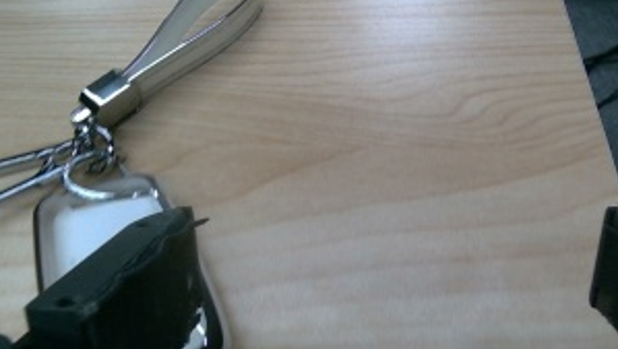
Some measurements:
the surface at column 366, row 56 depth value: 180 millimetres
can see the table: yes
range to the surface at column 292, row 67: 180 millimetres
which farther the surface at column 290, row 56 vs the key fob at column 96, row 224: the surface at column 290, row 56
